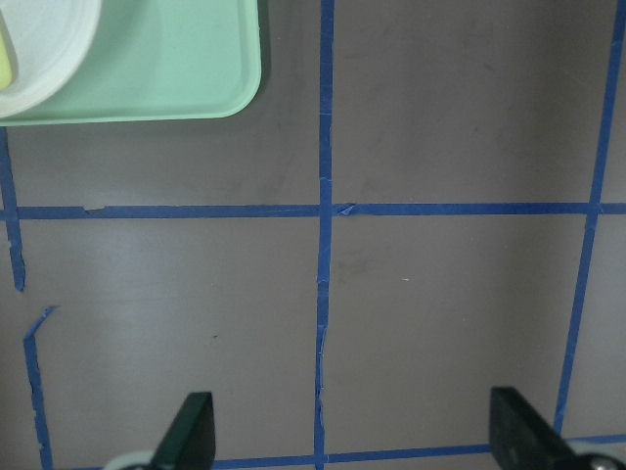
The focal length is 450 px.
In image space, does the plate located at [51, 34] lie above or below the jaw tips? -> In the picture, the plate located at [51, 34] is above the jaw tips.
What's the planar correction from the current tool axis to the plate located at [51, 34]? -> Aligning the claw with the plate located at [51, 34] in the gripper's frame takes 200 millimeters to the left and 183 millimeters up.
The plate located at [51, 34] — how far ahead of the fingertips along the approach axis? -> 177 millimeters in the pointing direction.
